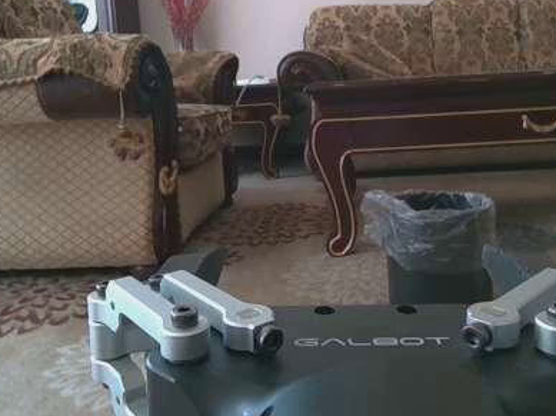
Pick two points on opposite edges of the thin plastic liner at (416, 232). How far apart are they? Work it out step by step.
True span ≈ 26.7 cm
Opposite edges: (364, 231), (495, 234)
Span in the image = √((495 - 364)² + (234 - 231)²) = 131 px
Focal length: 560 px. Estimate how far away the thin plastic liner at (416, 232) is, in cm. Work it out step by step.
Distance from the camera = focal length · true span / span in the image = 560 · 26.7 / 131 = 114.1 cm
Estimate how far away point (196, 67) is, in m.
2.239
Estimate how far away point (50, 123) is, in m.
1.448
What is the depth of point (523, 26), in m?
3.322
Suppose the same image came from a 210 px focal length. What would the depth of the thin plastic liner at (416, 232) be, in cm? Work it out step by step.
Distance from the camera = focal length · true span / span in the image = 210 · 26.7 / 131 = 42.8 cm
